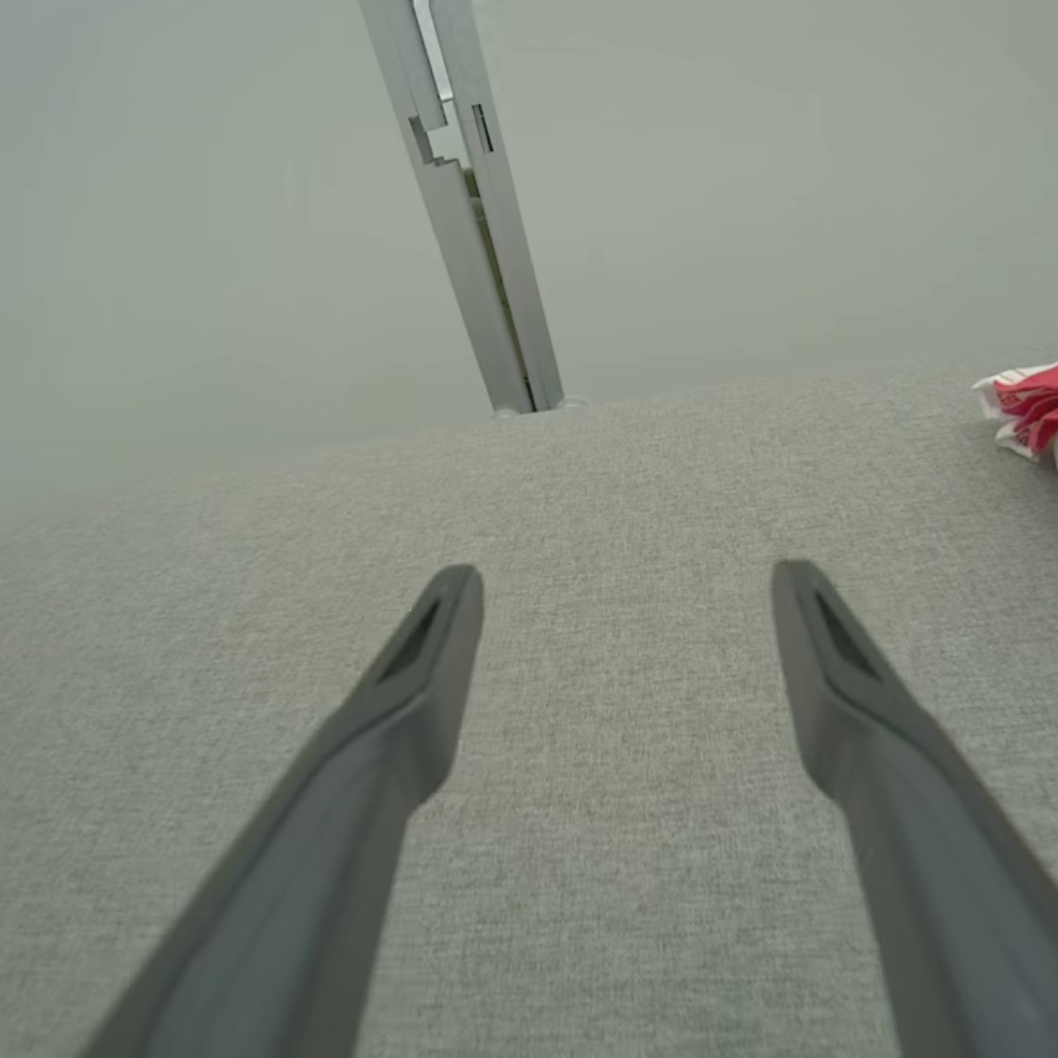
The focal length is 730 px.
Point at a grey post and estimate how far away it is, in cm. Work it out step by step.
Position in the image: (457, 204)
Endpoints: (427, 213), (514, 188)
Span in pixels = sqrt((514 - 427)^2 + (213 - 188)^2) = 91 px
Physical span: about 8.0 cm
Depth = focal length * physical span / span in pixels = 730 * 8.0 / 91 = 64.2 cm
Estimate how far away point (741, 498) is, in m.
0.288
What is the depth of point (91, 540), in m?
0.380
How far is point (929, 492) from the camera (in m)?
0.270
